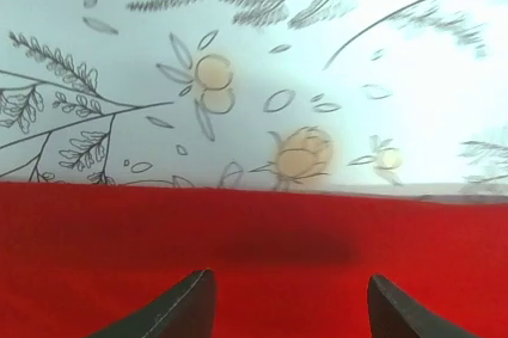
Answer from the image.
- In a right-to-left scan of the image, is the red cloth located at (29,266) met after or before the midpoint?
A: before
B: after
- B
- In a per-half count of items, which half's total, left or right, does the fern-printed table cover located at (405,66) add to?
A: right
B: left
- A
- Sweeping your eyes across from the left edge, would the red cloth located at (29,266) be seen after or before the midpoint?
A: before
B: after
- A
